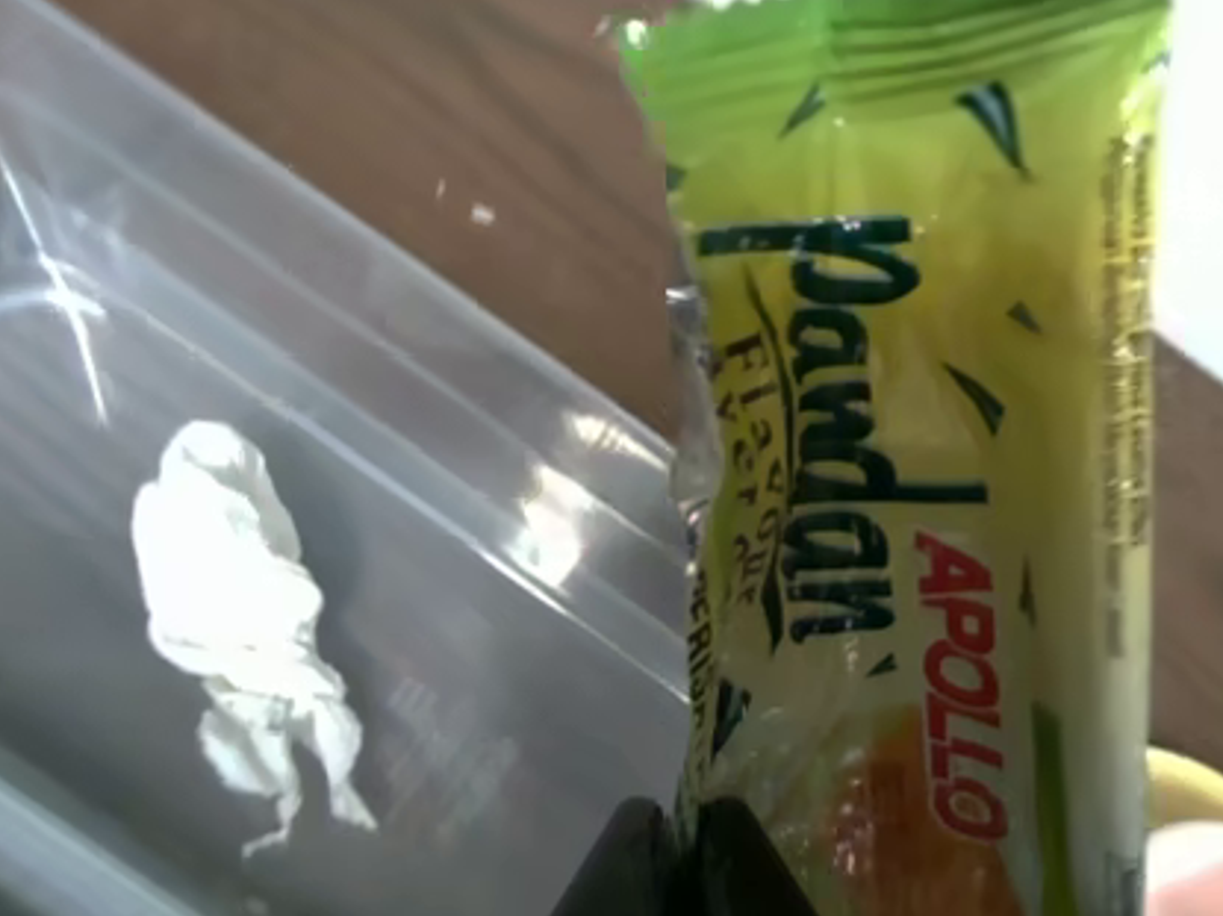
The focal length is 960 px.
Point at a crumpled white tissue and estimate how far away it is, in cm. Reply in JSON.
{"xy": [243, 628], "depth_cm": 24.1}
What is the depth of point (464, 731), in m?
0.27
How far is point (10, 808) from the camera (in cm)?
15.6
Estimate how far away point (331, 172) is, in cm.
33.8
